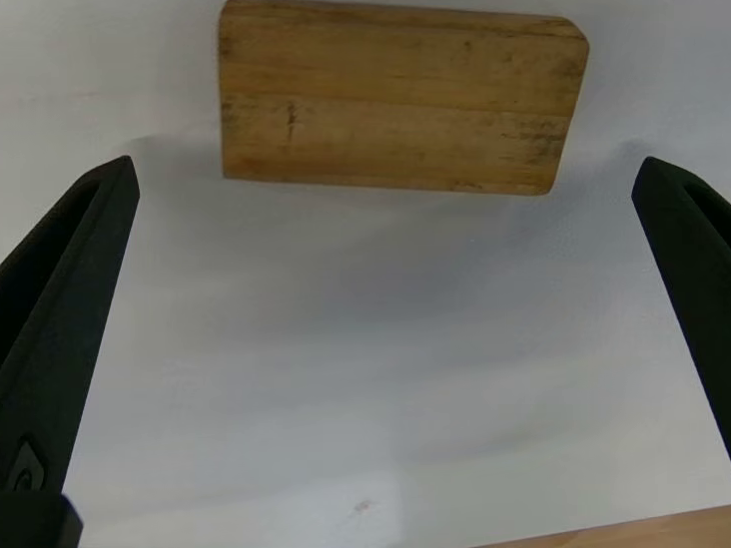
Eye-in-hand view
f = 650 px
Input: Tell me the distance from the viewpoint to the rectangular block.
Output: 112 millimetres
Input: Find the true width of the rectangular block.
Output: 33 millimetres
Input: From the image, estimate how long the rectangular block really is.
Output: 62 millimetres
